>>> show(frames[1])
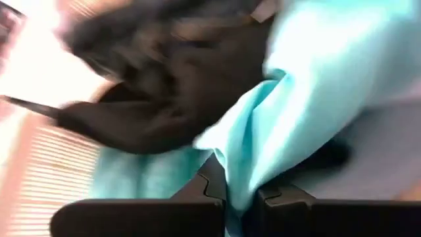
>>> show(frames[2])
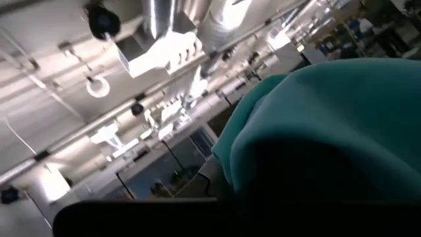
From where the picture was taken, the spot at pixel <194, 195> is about 2 in away.
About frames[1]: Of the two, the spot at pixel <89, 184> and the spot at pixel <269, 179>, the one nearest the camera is the spot at pixel <269, 179>.
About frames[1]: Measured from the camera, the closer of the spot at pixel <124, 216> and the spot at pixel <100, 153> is the spot at pixel <124, 216>.
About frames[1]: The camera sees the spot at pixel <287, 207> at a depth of 2 in.
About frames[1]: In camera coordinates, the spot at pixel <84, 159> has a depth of 8 in.
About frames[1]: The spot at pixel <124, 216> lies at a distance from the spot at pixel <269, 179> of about 2 in.
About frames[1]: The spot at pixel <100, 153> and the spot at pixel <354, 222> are 9 in apart.
